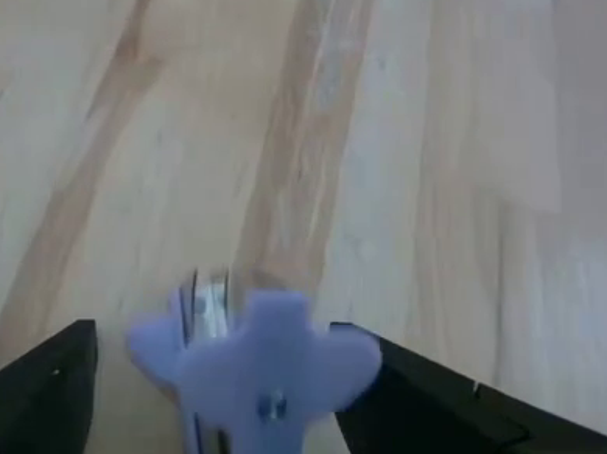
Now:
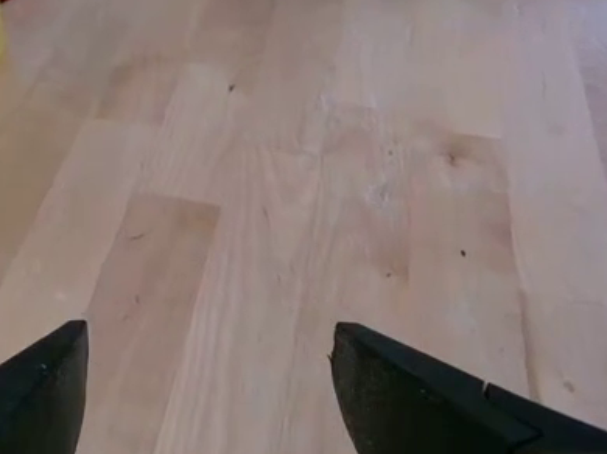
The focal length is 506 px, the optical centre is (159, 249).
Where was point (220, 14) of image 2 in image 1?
out of view
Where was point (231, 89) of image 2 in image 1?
out of view
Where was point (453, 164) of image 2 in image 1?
out of view
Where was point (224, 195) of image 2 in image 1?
out of view
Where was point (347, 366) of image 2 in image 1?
on the gripper
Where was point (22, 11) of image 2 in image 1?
out of view
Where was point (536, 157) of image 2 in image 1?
out of view
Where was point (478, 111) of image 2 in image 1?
out of view
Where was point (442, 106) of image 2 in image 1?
out of view
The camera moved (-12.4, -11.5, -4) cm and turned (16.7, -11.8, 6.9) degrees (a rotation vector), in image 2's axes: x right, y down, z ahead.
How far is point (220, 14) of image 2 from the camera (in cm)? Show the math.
Same point in image 1: out of view, so can't triangulate
Depth ≈ 35.3 cm
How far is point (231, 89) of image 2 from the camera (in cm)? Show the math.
Same point in image 1: out of view, so can't triangulate
Depth ≈ 30.9 cm
